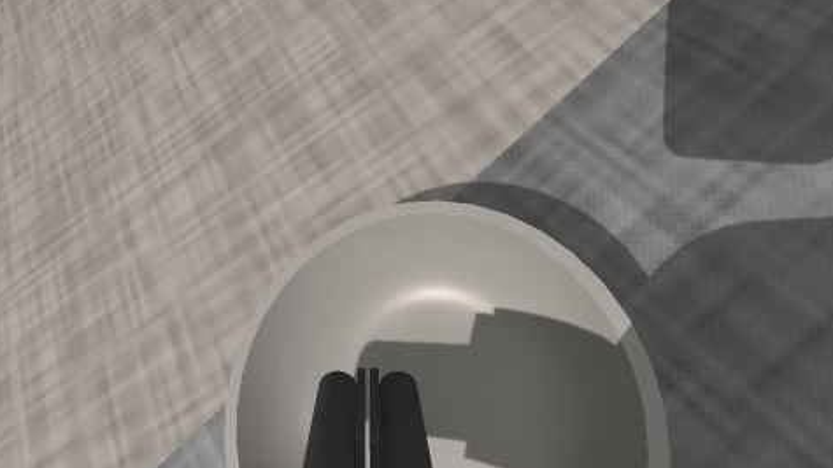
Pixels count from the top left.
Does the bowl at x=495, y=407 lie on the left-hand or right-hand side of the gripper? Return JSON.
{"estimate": "right"}
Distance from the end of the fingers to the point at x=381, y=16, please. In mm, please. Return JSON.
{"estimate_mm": 118}
